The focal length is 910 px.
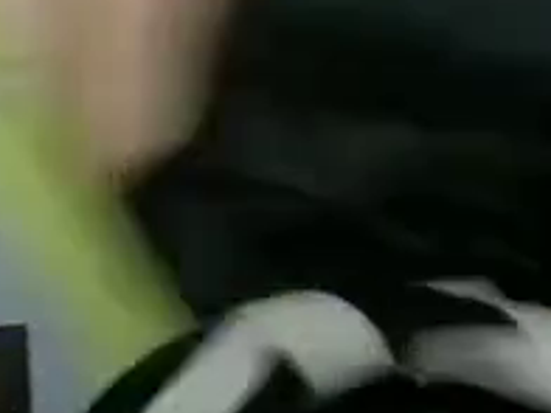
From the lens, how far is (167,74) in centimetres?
29.8

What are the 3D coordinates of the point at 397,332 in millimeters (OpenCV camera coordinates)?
(12, 13, 98)

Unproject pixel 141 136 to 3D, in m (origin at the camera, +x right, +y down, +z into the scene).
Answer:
(-0.042, -0.022, 0.290)

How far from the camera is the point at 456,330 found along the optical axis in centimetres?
9.9

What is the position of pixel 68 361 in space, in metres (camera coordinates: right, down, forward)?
(-0.061, 0.046, 0.266)

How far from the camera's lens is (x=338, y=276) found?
99 mm

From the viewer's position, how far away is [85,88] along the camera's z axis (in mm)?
285

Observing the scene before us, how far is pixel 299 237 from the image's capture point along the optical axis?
0.097m

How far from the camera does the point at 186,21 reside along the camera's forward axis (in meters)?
0.305

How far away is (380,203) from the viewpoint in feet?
0.314

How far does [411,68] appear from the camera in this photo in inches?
3.18

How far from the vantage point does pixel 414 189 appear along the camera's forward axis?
94 mm
